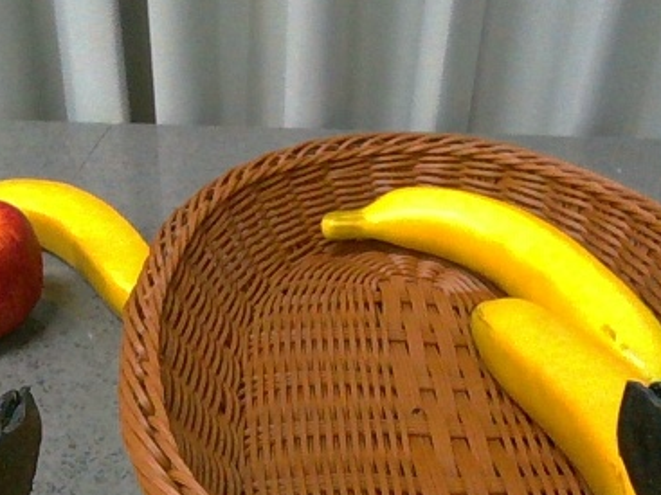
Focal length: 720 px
Q: How far does the camera sit from pixel column 267, row 440?
Options: 11 inches | 5 inches
A: 11 inches
Q: Which is closer to where the photo was taken from, pixel column 505, row 17 or pixel column 478, row 391?
Options: pixel column 505, row 17 | pixel column 478, row 391
A: pixel column 478, row 391
Q: I need to know: is pixel column 474, row 431 over 20 inches from the camera?
Options: No | Yes
A: No
Q: Depth check: which is nearer the camera, pixel column 334, row 431 or pixel column 24, row 157?
Options: pixel column 334, row 431 | pixel column 24, row 157
A: pixel column 334, row 431
Q: Report the depth value at pixel column 247, row 231.
Options: 115 inches | 15 inches | 59 inches | 30 inches
A: 15 inches
Q: distance pixel column 24, row 157 and pixel column 478, row 391
Options: 9 inches | 16 inches
A: 16 inches
Q: I'm wondering how far pixel column 474, row 431 is from pixel column 247, row 231.
Options: 6 inches | 11 inches
A: 6 inches
Q: Any idea how far pixel column 267, row 440 is from pixel column 505, row 17?
Options: 19 inches | 9 inches
A: 19 inches
